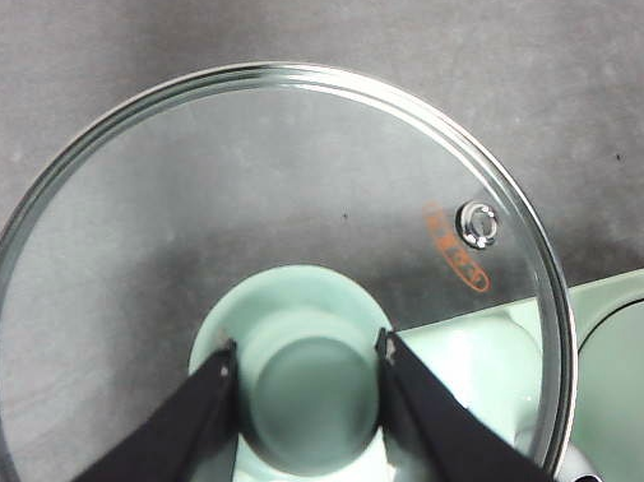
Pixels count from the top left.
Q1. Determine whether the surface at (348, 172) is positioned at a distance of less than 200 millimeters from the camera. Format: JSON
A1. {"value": false}

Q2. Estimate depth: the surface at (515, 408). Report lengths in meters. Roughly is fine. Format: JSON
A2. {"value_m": 0.25}

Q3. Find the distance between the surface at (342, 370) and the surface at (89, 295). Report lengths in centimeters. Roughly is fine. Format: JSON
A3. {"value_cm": 30}

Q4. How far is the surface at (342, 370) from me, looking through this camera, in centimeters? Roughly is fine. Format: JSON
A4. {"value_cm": 11}

